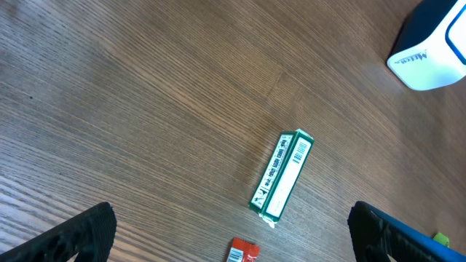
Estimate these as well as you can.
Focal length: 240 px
* **fingertip distance (the white barcode scanner at <426, 61>):** 35 centimetres
* **the green box at <267, 203> side-to-side offset from the fingertips:** 3 centimetres right
* **lateral correction for the red sachet at <245, 250>:** right
* **wrist cam up-down from the tool axis to the red sachet at <245, 250>:** 16 centimetres down
